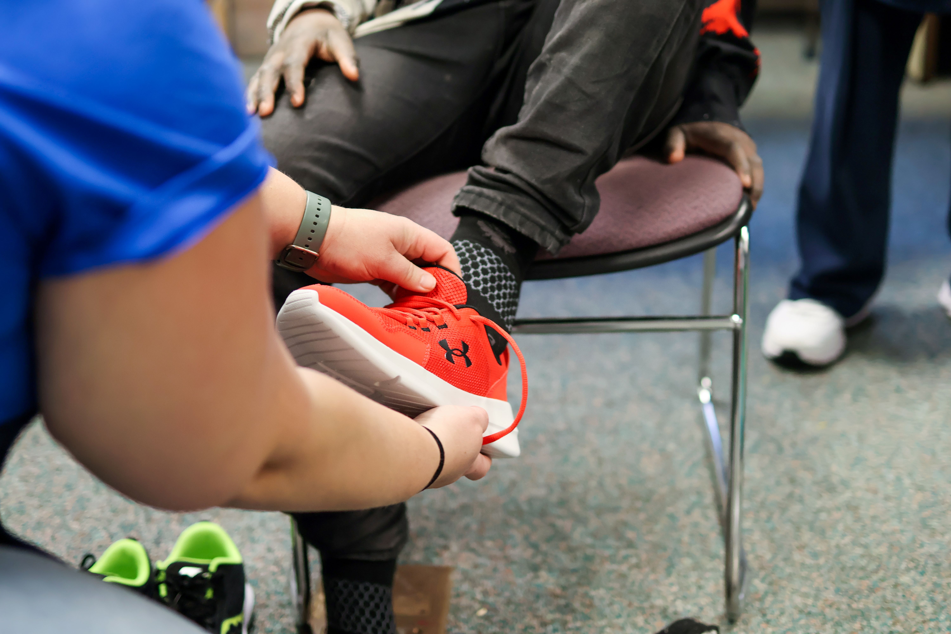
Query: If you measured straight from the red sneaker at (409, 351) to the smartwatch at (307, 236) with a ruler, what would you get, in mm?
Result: 154
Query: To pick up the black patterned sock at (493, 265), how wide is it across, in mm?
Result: 80
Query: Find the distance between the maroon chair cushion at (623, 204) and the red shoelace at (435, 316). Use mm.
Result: 322
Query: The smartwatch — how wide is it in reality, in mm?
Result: 26
